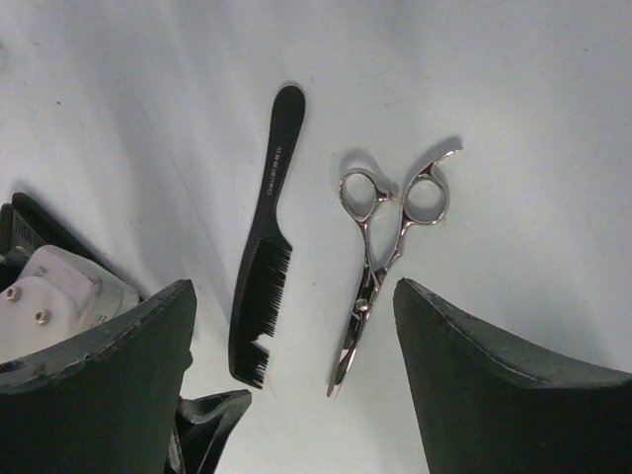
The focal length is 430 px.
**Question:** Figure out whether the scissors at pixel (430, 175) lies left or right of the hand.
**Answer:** right

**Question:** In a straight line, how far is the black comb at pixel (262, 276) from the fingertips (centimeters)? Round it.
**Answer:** 13cm

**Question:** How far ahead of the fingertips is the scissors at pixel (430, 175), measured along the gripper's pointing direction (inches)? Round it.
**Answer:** 3in

